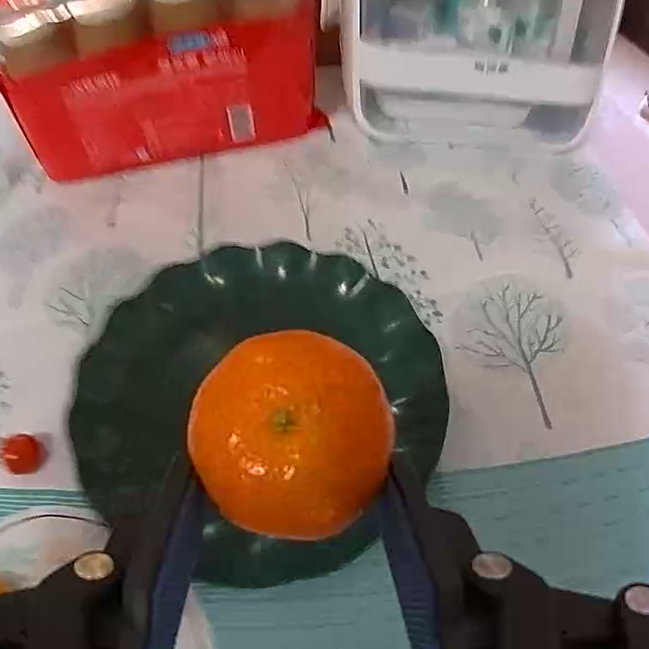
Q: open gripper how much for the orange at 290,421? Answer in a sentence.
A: Side to side, the width of the orange at 290,421 is about 4.4 cm.
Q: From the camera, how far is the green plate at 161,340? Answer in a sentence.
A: Relative to the camera, the green plate at 161,340 sits at a depth of 35.9 cm.
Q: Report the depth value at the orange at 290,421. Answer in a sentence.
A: In camera coordinates, the orange at 290,421 has a depth of 10.3 cm.
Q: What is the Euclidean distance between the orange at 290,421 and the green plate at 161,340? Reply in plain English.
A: Straight-line distance, the orange at 290,421 to the green plate at 161,340: 27.1 cm.
